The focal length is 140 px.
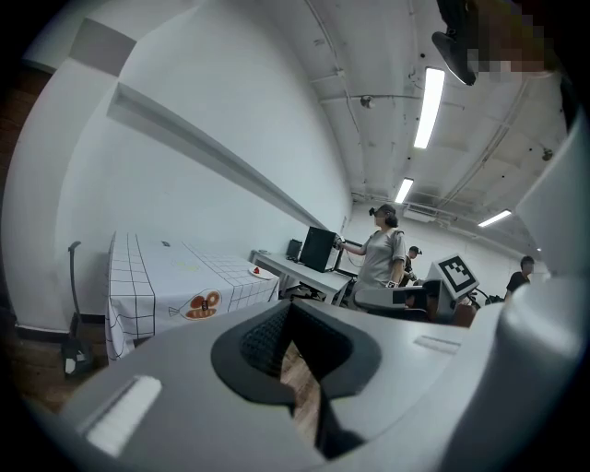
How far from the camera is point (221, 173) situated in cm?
98.9

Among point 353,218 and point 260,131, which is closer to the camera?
point 260,131

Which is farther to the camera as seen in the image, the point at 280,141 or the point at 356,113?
the point at 356,113

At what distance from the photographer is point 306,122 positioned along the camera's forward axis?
4.930 feet

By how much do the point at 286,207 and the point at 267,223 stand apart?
0.39 meters

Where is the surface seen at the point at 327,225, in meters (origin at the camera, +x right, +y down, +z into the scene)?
(0.737, -0.209, 3.013)

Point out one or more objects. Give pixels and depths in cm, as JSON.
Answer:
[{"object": "plate", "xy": [262, 273], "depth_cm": 81.7}]

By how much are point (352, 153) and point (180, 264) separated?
335.9 centimetres

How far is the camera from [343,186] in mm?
3442

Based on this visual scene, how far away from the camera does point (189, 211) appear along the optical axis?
85.8cm

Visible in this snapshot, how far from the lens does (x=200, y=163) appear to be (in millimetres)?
822

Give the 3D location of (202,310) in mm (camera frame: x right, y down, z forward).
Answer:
(-324, 267, 403)

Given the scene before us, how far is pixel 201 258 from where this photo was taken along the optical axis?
2.208 feet

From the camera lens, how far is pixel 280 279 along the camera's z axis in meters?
2.25

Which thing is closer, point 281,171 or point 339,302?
point 281,171

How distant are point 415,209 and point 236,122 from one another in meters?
5.11

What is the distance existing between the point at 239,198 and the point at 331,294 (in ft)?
3.82

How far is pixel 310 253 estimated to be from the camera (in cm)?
165.1
